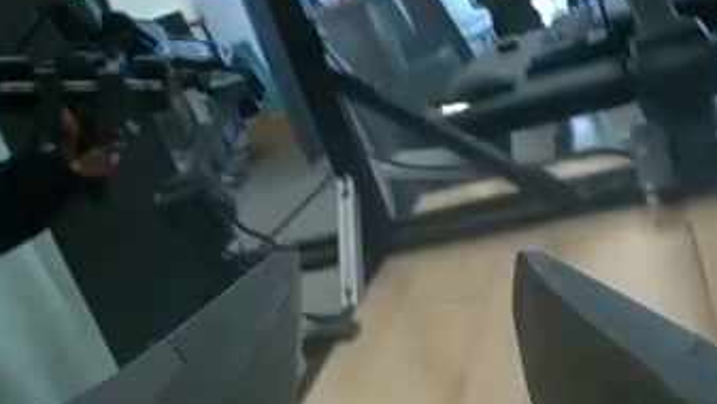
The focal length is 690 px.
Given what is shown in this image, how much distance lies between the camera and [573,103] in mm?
1007

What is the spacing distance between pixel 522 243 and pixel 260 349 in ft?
2.240

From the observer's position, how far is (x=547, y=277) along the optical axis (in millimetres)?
94

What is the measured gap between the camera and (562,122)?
1028 mm

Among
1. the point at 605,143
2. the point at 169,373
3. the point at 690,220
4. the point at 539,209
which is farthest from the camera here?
the point at 605,143

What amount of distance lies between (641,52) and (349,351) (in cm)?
40.5

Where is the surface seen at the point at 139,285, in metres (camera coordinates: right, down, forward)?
(-0.729, 0.276, 2.314)

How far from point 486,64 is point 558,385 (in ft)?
4.312

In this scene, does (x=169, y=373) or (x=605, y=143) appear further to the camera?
(x=605, y=143)

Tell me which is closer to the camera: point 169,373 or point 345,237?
point 169,373

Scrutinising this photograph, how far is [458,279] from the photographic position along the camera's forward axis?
0.712m

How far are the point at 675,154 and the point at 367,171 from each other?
1.093ft

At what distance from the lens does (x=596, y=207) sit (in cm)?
74.3

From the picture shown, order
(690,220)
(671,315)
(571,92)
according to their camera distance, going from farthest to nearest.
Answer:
(571,92), (690,220), (671,315)

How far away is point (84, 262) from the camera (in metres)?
2.254

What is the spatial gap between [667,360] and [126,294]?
94.43 inches

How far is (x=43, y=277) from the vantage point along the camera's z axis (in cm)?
232.4

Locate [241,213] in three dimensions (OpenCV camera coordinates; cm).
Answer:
(-16.3, 1.5, 96.7)

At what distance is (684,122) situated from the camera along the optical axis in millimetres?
696

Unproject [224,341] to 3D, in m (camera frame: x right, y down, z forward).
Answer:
(-0.014, 0.015, 0.075)

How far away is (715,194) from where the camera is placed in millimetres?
675

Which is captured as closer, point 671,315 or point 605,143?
point 671,315

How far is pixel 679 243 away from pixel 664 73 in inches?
6.56
